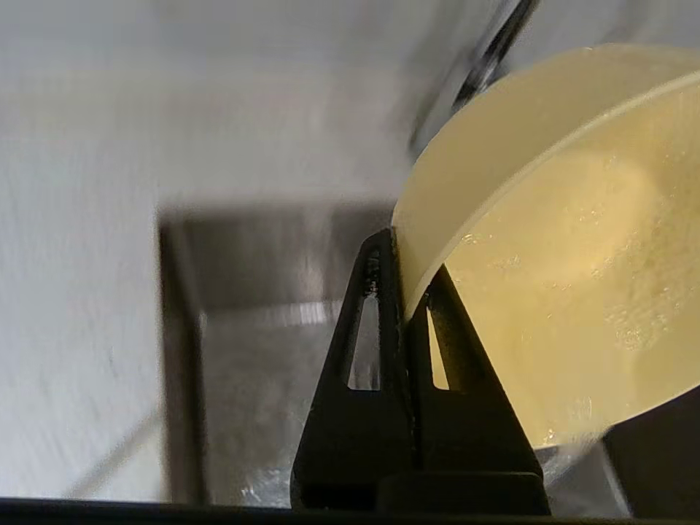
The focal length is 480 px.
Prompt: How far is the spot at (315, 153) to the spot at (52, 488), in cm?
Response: 32.5 centimeters.

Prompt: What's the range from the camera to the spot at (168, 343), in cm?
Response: 32.3 centimeters.

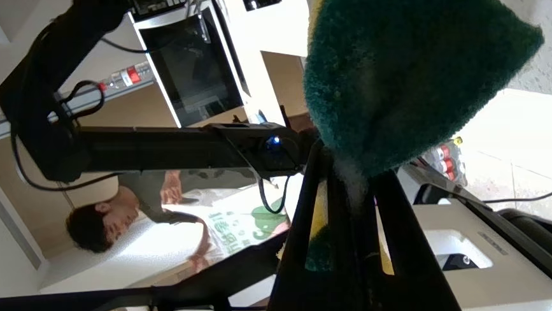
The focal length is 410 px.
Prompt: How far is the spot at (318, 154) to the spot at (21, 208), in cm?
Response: 390.9 centimeters.

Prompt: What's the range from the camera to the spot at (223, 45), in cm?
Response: 150.6 centimeters.

